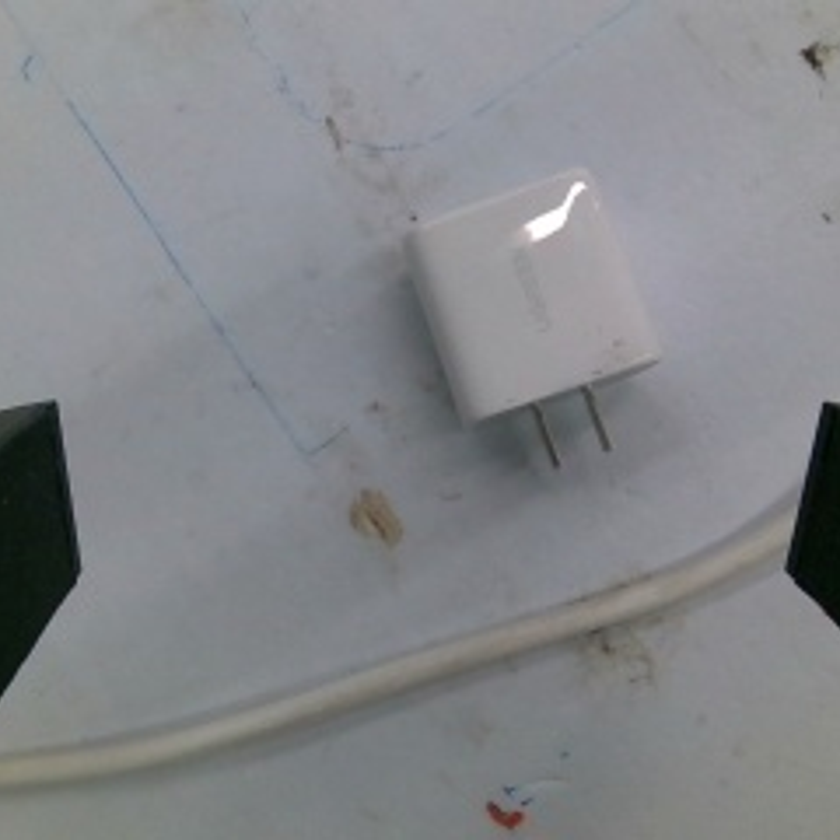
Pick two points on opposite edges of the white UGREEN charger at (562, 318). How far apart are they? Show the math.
Real size: about 4.6 cm
Edges: (441, 361), (636, 293)
Size in pixels = sqrt((636 - 441)^2 + (361 - 293)^2) = 207 px
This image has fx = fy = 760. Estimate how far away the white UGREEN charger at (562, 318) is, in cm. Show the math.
Depth = focal length * real size / size in pixels = 760 * 4.6 / 207 = 16.9 cm
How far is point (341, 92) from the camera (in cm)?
21.1
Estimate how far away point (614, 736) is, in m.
0.186
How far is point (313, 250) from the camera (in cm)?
20.7
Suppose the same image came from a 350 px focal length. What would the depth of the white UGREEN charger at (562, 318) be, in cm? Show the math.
Depth = focal length * real size / size in pixels = 350 * 4.6 / 207 = 7.8 cm
